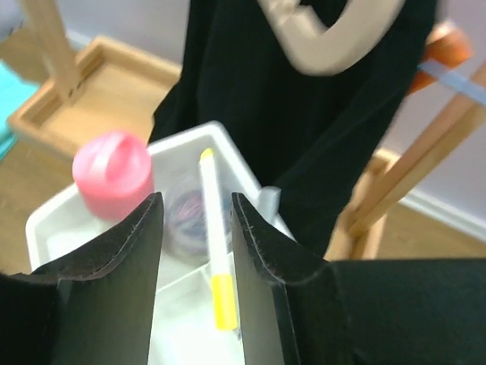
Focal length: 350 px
**If the pink cap near (112, 173) is going to bump into the marker near (217, 243) by moving sideways, it has to move which way in the picture, left or right?**
right

**If this image were shown on a transparent display and viewed from its front, is the marker near (217, 243) to the left or right of the pink cap near (112, 173)?**
right

